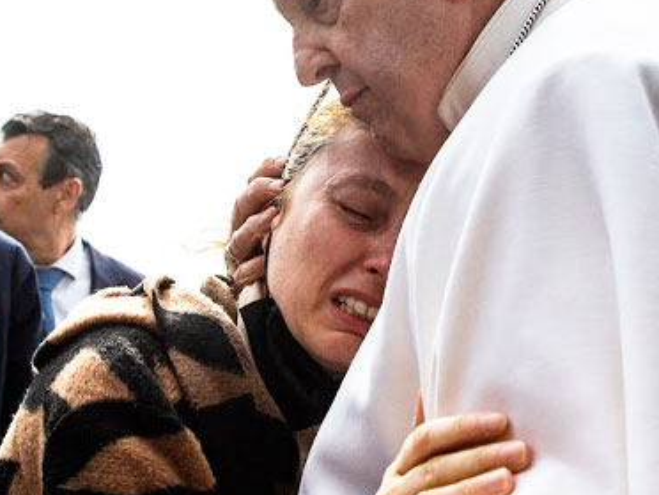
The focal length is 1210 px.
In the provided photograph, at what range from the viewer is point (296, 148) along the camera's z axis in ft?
7.86

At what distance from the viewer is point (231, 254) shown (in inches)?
95.1

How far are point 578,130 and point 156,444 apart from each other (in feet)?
2.68

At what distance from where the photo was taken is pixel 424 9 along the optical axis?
193cm

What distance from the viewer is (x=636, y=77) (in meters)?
1.46

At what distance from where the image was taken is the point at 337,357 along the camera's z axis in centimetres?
213

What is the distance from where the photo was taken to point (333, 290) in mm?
2169

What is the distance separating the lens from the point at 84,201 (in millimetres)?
5927

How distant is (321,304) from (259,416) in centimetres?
26

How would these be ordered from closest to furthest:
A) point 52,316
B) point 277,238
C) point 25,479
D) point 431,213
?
point 431,213 < point 25,479 < point 277,238 < point 52,316

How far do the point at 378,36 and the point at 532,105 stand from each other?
52 centimetres

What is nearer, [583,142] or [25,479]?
[583,142]

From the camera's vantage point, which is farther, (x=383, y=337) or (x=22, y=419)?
(x=22, y=419)

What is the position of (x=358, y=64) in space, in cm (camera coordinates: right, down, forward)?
(5, -30, 197)

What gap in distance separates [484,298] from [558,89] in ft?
0.89

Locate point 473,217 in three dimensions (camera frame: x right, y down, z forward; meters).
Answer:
(0.17, -0.04, 1.44)

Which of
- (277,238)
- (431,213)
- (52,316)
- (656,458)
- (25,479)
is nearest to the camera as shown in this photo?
(656,458)

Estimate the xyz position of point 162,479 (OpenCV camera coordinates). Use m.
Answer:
(-0.25, 0.35, 1.82)

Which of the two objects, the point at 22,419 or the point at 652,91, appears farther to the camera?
the point at 22,419

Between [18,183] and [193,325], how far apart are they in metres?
3.94

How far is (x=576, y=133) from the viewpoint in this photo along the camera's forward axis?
1.45m

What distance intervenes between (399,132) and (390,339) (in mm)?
516

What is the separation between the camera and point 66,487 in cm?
180
